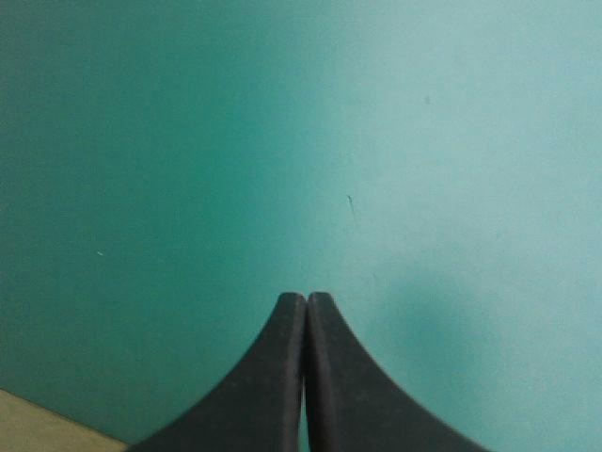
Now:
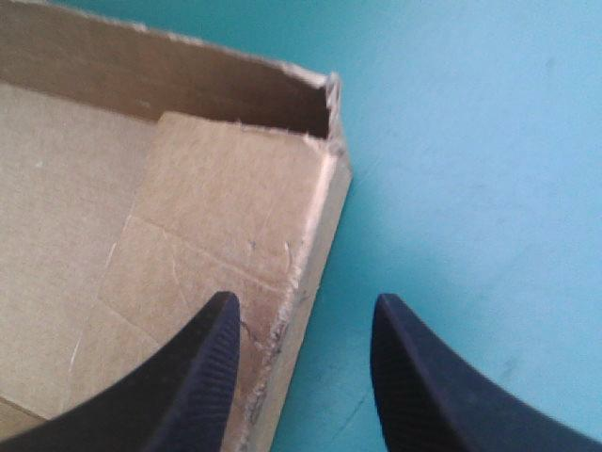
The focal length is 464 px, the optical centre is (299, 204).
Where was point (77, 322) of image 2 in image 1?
out of view
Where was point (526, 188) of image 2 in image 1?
[368, 291]
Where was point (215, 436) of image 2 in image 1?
on the gripper
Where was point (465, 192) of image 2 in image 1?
hidden
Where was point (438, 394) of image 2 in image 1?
on the gripper
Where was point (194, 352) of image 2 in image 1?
on the gripper
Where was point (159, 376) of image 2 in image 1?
on the gripper
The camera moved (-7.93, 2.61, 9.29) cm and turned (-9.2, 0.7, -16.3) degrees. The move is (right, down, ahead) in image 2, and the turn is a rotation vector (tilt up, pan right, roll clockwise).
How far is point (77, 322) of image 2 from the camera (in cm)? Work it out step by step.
Same point in image 1: out of view, so can't triangulate
Depth: about 26.8 cm
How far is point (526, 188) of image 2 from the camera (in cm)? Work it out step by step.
Same point in image 1: (368, 291)
Lens distortion: small
Corrected for the turn = (368, 291) rotated by (9.2, -0.7, 16.3) degrees = (345, 231)
Shift in x = 345 - 526 = -181 px
Pixels from centre = 345 - 299 = 46 px
Depth = (focal length * move right - pixels from centre * move ahead) / shift = (464 * (-7.93) - 46 * 9.29) / (-181) = (-3679.52 - 427.34) / (-181) = -4106.86 / (-181) = 22.7 cm
